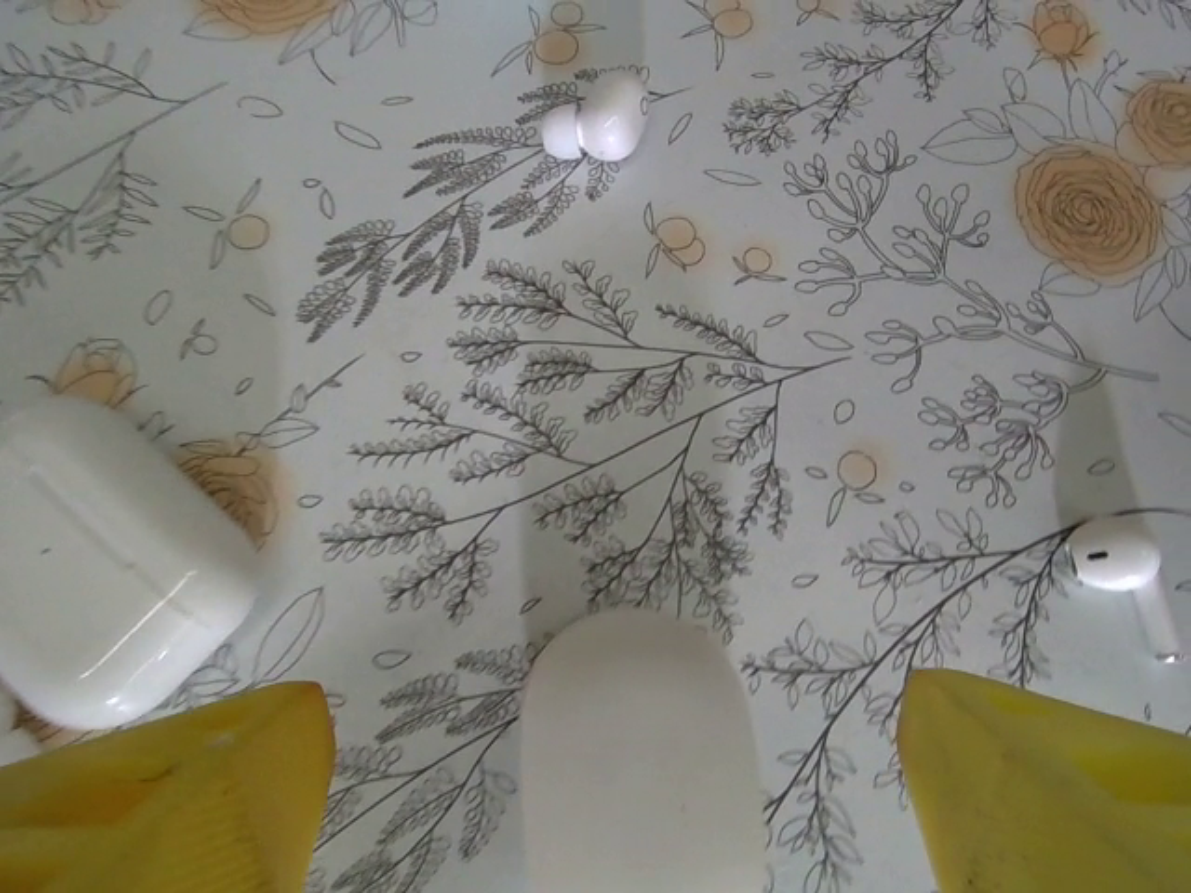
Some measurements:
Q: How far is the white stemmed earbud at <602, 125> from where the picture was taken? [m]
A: Looks like 0.166 meters.
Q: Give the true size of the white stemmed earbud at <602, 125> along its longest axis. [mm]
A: My estimate is 24 millimeters.
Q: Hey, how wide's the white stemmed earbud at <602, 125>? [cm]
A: About 1.6 centimeters, judging by the image.
